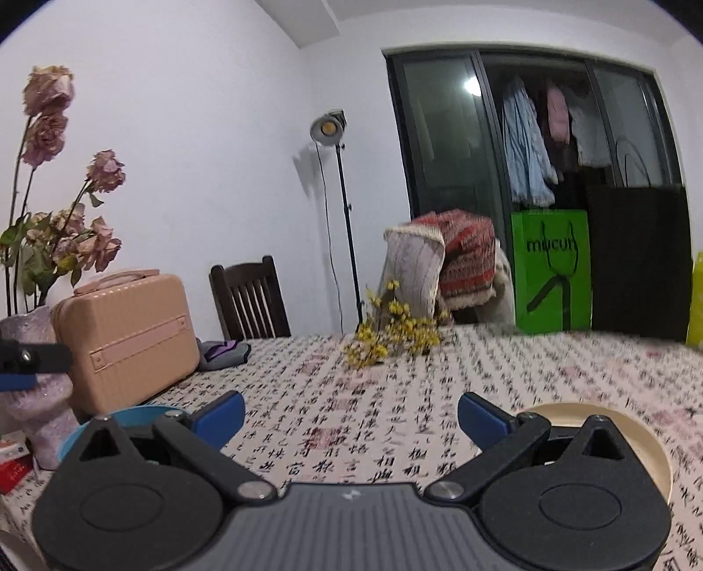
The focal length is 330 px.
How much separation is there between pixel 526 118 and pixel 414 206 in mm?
1445

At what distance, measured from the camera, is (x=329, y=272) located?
2062 millimetres

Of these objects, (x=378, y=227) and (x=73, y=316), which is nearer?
(x=73, y=316)

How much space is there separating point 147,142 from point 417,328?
926 mm

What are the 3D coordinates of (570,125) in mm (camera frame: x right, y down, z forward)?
(2005, -1758, 2121)

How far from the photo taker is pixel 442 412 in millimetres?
433

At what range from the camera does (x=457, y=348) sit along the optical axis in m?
0.67

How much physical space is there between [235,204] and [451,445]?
1.19m

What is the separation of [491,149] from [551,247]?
168.0 centimetres

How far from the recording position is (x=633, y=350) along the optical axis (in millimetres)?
470

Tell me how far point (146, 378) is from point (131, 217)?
0.46 meters

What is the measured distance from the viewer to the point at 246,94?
4.080 ft

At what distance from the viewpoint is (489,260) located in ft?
3.90

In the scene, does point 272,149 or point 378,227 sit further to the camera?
point 378,227

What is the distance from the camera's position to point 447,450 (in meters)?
0.35

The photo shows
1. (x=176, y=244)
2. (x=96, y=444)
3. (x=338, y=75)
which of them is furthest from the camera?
(x=338, y=75)

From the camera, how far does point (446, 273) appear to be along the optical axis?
3.981 feet

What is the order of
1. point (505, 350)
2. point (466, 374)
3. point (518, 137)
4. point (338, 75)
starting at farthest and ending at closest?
point (518, 137) > point (338, 75) > point (505, 350) > point (466, 374)

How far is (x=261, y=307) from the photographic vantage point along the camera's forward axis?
1289 millimetres

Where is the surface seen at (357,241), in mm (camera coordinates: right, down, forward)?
(30, -472, 2028)

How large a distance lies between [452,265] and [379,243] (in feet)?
2.84

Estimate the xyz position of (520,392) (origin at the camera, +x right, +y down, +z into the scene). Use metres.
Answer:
(0.254, 0.114, 0.443)

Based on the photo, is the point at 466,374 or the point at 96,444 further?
the point at 466,374
